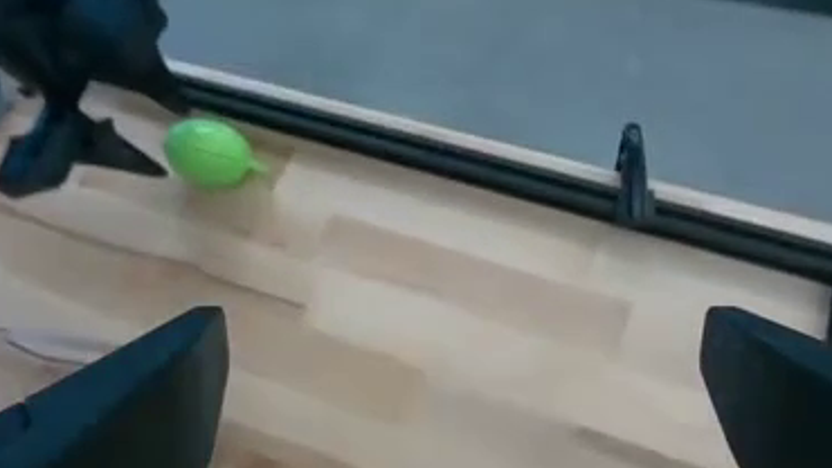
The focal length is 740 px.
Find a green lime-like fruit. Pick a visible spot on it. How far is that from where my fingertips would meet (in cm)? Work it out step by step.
Where the fingertips would meet: at (488, 338), depth ≈ 10.9 cm
Green lime-like fruit: at (212, 160), depth ≈ 54.5 cm
Ahead = object depth - fingertip depth = 54.5 - 10.9 = 43.6 cm
Right of the fingertips ≈ -16.2 cm
Down from the fingertips ≈ -5.7 cm
Total distance = √(ahead² + right² + down²) = √(43.6² + (-16.2)² + (-5.7)²) = 46.9 cm
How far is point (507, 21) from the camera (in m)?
1.74
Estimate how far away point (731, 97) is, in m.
1.54
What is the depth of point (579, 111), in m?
1.57
